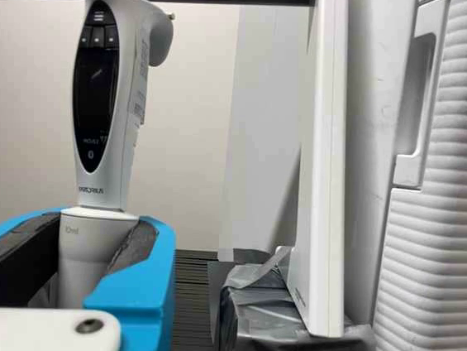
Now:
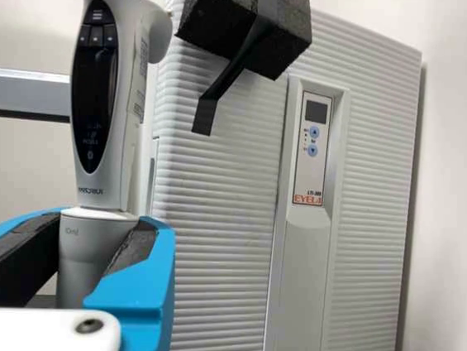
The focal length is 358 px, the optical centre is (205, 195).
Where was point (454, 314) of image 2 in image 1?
out of view
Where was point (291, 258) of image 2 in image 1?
out of view
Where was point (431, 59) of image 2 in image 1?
out of view
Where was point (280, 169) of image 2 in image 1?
out of view
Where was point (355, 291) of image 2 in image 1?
out of view
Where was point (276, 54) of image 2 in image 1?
out of view
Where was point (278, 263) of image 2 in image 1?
out of view
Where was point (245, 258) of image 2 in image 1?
out of view
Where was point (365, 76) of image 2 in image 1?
out of view
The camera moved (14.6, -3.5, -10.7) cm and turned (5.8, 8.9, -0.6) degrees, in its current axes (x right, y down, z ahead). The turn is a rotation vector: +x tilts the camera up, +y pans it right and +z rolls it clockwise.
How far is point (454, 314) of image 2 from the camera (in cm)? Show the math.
Match in image 1: out of view, so can't triangulate
Estimated depth ≈ 38.9 cm
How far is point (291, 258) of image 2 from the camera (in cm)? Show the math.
Match in image 1: out of view, so can't triangulate
Estimated depth ≈ 37.0 cm
